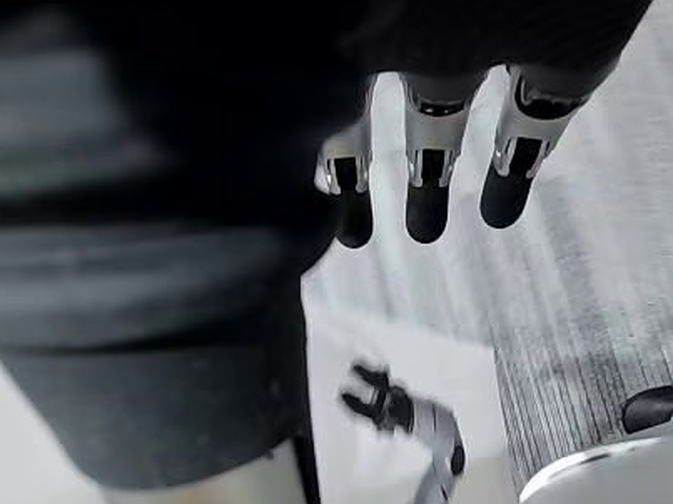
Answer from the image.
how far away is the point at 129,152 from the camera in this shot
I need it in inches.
That's 2.0 inches.

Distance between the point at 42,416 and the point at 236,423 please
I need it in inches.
My estimate is 0.9 inches.

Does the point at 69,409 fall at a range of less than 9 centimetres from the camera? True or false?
true

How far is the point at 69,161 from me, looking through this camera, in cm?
Its depth is about 5.1 centimetres.

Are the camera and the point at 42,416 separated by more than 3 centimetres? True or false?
true

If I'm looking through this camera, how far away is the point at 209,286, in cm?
The point at 209,286 sits about 6.2 centimetres away.

